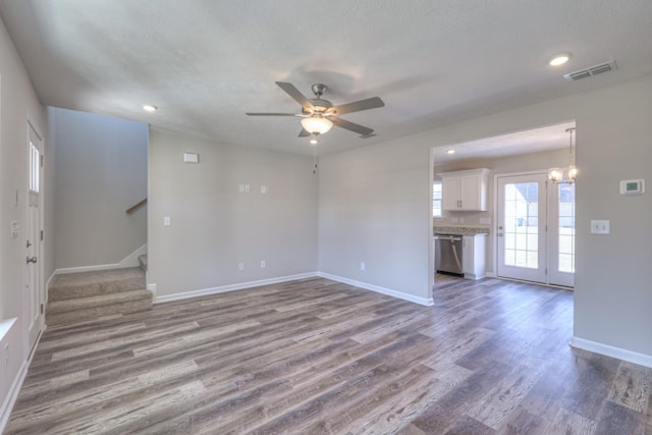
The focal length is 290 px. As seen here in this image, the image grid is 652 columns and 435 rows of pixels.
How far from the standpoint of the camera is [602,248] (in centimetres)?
284

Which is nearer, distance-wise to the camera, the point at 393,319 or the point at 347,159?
the point at 393,319

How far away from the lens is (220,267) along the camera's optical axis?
4.98 m

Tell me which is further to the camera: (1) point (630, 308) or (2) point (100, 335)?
(2) point (100, 335)

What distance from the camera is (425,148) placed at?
4309 mm

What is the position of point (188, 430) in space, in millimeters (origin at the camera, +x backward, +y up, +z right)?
(-1814, -1324, -852)

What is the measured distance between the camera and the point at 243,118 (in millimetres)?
3748

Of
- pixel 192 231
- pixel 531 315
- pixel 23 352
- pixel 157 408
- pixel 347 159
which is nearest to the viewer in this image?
pixel 157 408

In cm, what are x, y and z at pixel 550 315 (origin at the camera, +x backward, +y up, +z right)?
(-392, -131, 302)

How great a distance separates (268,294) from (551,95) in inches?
178

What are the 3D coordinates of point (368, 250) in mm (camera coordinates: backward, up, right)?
(-5246, -586, 760)

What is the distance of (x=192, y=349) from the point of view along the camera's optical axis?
9.50 ft

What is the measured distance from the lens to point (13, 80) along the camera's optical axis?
213cm

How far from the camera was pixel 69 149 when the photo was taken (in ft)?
15.5

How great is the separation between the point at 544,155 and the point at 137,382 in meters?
6.91

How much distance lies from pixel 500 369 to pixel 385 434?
140 cm

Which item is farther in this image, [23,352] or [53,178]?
[53,178]

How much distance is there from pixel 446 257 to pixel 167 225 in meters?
5.52

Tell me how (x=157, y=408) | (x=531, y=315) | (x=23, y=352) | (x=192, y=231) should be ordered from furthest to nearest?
(x=192, y=231) → (x=531, y=315) → (x=23, y=352) → (x=157, y=408)

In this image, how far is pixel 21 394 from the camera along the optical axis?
2.14 meters

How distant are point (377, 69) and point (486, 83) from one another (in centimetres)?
108

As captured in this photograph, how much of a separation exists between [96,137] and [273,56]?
432cm

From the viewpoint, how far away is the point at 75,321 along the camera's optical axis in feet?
11.8
